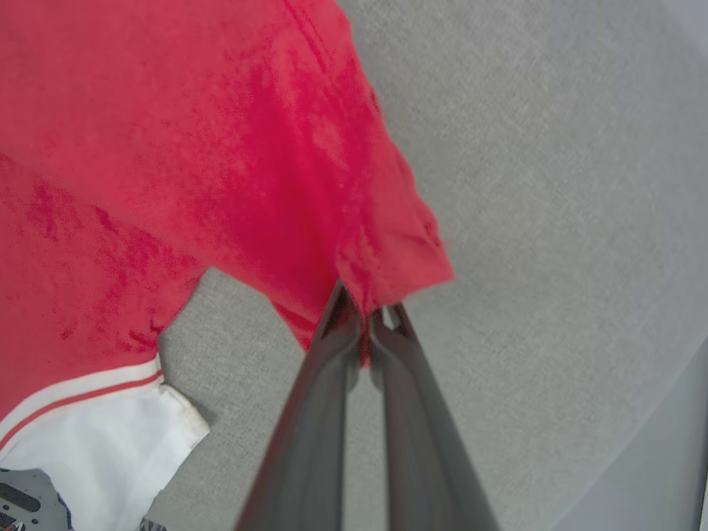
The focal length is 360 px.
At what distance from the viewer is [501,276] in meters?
0.228

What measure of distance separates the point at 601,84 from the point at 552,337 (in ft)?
0.550

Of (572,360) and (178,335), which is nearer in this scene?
(178,335)

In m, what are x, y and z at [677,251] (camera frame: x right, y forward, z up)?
(0.239, 0.257, 0.011)

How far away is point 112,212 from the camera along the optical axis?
0.593 feet

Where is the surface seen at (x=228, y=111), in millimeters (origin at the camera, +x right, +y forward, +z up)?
(-63, 180, 77)

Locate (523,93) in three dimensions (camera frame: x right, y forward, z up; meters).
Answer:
(0.100, 0.209, 0.102)

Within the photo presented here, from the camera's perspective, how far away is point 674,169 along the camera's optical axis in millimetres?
244

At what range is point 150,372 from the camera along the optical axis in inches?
7.95

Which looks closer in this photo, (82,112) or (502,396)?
(82,112)

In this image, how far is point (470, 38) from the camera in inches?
7.79

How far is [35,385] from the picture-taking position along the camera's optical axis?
0.197 metres

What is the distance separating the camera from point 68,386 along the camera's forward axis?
0.649 ft

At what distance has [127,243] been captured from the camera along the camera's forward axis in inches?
7.48

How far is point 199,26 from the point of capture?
0.170m

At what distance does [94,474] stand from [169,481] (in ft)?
0.148

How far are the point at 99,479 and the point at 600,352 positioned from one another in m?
0.343

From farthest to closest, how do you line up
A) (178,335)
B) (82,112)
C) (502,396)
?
(502,396), (178,335), (82,112)

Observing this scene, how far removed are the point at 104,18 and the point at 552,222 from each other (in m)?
0.266

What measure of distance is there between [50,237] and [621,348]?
374 millimetres

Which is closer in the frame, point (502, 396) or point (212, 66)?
point (212, 66)

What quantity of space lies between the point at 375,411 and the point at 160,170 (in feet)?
0.623

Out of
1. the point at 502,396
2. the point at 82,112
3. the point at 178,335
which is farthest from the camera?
the point at 502,396
